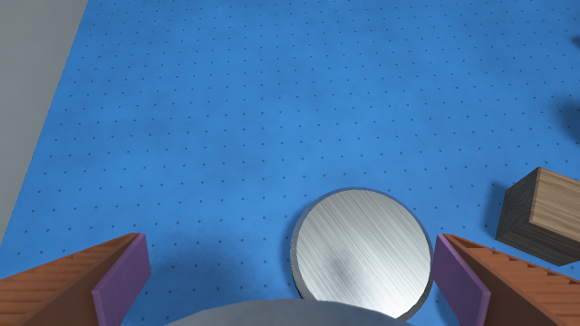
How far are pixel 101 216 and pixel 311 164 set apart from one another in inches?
6.31

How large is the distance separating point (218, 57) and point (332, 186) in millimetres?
168

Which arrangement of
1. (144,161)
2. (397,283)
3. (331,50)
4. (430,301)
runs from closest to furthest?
(397,283)
(430,301)
(144,161)
(331,50)

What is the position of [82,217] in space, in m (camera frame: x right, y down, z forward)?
(-0.152, 0.040, 0.246)

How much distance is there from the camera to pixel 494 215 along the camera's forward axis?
0.239 m

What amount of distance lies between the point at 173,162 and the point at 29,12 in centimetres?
30.1

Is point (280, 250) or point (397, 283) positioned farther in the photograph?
point (280, 250)

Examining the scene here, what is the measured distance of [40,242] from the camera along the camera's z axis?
0.779ft

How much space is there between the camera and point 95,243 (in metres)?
0.236

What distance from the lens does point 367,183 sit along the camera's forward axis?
0.831 feet

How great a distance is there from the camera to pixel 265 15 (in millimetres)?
345

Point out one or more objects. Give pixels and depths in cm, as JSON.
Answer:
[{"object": "block", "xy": [543, 216], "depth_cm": 19.6}, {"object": "can", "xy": [362, 253], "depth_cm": 19.4}]

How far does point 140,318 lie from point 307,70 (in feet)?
0.774

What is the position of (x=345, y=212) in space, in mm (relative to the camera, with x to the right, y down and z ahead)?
(34, 30, 206)

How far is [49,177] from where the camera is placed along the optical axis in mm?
262

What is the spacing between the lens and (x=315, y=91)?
0.974 ft

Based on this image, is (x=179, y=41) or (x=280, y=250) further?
(x=179, y=41)

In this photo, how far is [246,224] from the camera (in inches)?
9.46
